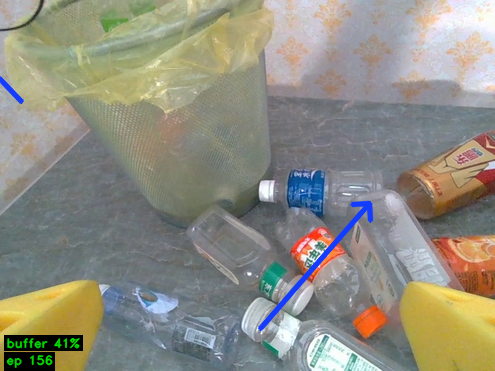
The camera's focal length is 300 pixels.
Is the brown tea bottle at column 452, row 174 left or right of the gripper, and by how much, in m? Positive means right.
0.240
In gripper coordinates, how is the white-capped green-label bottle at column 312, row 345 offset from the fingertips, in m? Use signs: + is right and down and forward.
[0.054, 0.172, 0.106]
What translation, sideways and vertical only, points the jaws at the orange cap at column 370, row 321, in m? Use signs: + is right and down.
[0.114, 0.172]
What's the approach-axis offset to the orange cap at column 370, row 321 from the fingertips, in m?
0.131
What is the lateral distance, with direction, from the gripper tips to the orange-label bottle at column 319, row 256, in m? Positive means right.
0.073
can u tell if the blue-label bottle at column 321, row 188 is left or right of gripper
right
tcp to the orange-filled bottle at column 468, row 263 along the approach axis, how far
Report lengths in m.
0.156
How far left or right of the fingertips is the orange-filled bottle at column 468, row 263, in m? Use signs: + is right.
0.208
